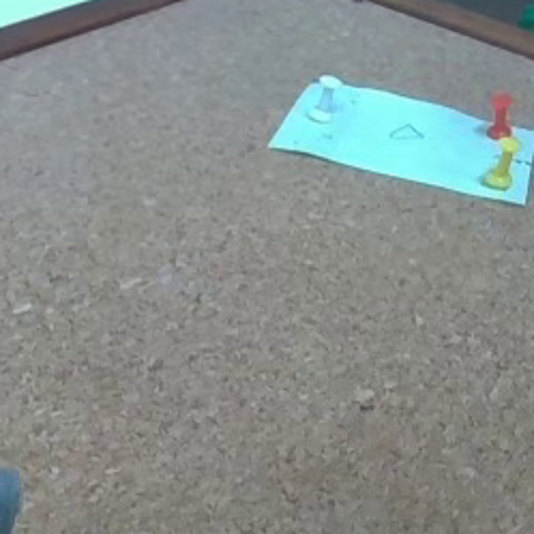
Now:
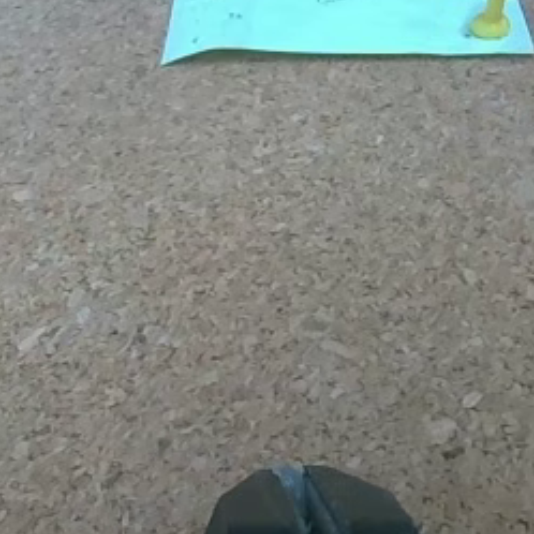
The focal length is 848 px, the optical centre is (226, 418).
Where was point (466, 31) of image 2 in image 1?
[481, 179]
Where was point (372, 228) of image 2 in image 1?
[367, 278]
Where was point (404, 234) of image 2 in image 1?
[387, 287]
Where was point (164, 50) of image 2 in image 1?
[271, 139]
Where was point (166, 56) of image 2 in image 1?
[271, 144]
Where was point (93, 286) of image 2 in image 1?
[177, 264]
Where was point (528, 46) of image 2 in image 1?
[521, 199]
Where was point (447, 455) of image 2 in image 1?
[362, 408]
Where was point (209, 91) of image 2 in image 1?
[292, 171]
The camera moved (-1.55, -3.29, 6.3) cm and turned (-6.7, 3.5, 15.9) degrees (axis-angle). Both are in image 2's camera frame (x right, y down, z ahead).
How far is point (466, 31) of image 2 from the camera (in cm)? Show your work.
In image 1: (481, 179)
Lens distortion: too large to triangulate
Depth by eye ≈ 17.1 cm
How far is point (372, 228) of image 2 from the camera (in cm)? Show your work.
In image 1: (367, 278)
Lens distortion: small
Without the rotation = (367, 278) rotated by (6.7, -3.5, -15.9) degrees = (260, 149)
Disparity in x = 260 - 372 = -112 px
Pixels from centre = 260 - 226 = 34 px
Depth = (focal length * move right - pixels from centre * move ahead) / disparity = (848 * (-1.55) - 34 * 6.3) / (-112) = (-1314.4 - 214.2) / (-112) = -1528.6 / (-112) = 13.6 cm
